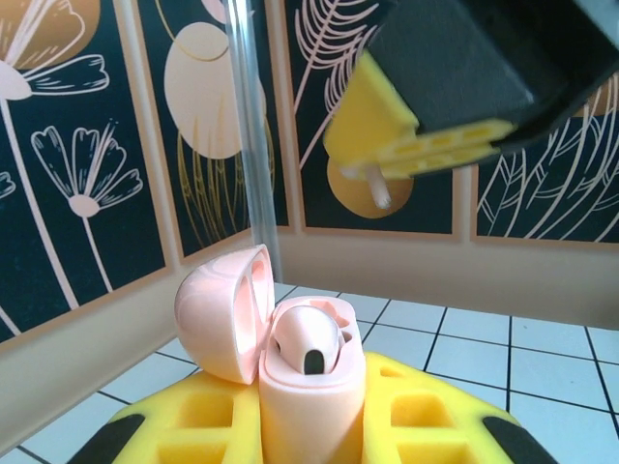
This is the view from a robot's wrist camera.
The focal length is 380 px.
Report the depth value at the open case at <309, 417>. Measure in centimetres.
approximately 6.2 cm

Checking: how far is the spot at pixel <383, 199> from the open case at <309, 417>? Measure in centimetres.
approximately 10.5 cm

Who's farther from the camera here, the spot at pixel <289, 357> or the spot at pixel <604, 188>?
the spot at pixel <604, 188>

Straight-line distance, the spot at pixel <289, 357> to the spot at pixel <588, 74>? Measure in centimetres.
approximately 12.2 cm

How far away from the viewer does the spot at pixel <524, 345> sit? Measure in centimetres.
approximately 53.9 cm

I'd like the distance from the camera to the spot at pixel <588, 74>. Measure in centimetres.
approximately 11.5 cm

